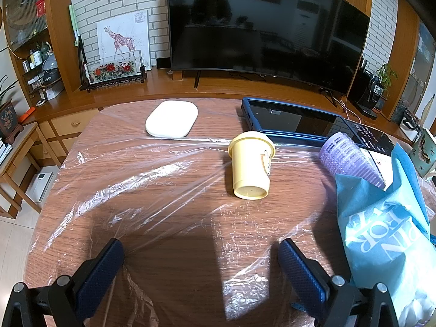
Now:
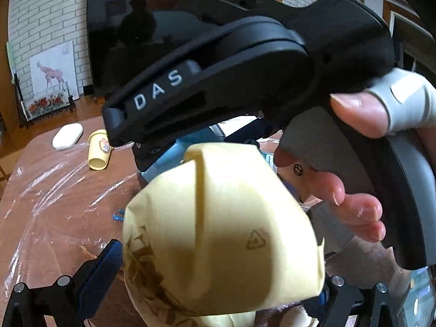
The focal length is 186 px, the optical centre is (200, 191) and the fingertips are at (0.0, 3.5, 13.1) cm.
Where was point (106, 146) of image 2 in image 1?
[269, 165]
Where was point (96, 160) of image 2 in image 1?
[255, 188]
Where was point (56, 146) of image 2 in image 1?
[152, 132]
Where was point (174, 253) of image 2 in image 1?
out of view
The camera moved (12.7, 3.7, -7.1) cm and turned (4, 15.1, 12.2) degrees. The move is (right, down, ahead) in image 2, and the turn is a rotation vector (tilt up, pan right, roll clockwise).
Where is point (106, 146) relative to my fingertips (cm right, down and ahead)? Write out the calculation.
Same point in image 1: (269, 165)
Lens distortion: too large to triangulate
Estimated depth ≈ 19.8 cm
Right of the camera ≈ -11.2 cm
Down from the camera ≈ -5.4 cm
Offset = (right, down, depth) - fingertips = (-11.2, -5.4, 19.8) - (0.0, 3.5, 13.1) = (-11.2, -8.9, 6.7) cm
Between the fingers? no
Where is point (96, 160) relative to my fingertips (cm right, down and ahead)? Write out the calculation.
Same point in image 1: (255, 188)
Lens distortion: too large to triangulate
Estimated depth ≈ 18.9 cm
Right of the camera ≈ -12.0 cm
Down from the camera ≈ -3.7 cm
Offset = (right, down, depth) - fingertips = (-12.0, -3.7, 18.9) - (0.0, 3.5, 13.1) = (-12.0, -7.2, 5.8) cm
Between the fingers? no
